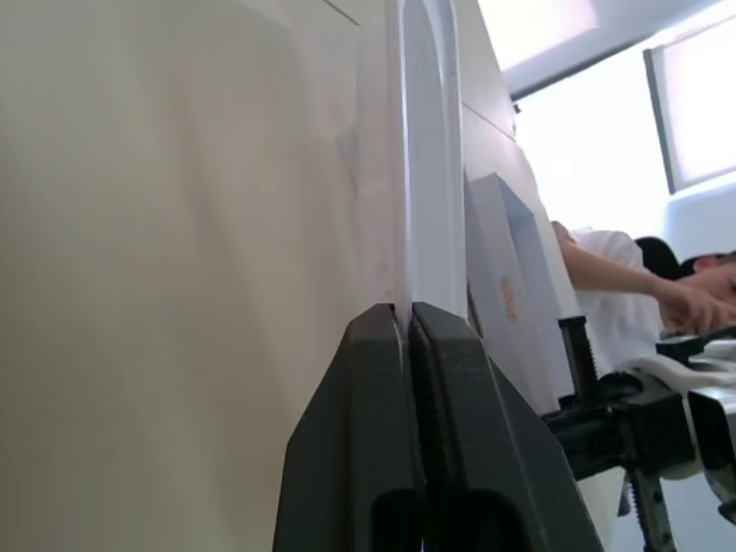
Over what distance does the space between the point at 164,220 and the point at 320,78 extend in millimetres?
147

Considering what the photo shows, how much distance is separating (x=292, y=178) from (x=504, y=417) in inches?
6.78

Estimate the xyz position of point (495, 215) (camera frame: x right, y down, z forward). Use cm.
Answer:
(9.1, -4.3, 39.6)

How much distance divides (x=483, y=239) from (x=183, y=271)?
26.0 cm

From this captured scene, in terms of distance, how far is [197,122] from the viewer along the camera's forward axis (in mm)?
182

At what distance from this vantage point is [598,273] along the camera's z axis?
36.65 inches

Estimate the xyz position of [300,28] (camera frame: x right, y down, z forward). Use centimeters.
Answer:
(-3.3, -12.3, 27.0)

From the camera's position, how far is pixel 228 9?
0.22 m

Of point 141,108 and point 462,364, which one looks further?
point 141,108

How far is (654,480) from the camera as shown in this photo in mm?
275

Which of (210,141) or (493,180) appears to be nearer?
(210,141)

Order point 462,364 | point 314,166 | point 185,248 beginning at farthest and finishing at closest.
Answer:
point 314,166
point 185,248
point 462,364

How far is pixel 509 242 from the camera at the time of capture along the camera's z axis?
1.295 ft

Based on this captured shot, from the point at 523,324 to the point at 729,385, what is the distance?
0.429 feet

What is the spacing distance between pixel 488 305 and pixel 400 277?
0.953 feet

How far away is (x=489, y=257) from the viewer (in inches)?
14.85

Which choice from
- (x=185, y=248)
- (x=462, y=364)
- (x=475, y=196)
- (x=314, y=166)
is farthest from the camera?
(x=475, y=196)

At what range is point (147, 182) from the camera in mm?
156

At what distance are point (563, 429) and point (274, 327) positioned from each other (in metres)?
0.17

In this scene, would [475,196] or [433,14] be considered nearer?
[433,14]

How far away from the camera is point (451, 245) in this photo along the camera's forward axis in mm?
190

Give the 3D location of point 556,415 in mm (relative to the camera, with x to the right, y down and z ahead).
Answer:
(99, 74, 292)

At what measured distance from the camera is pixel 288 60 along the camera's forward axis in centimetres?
25.0
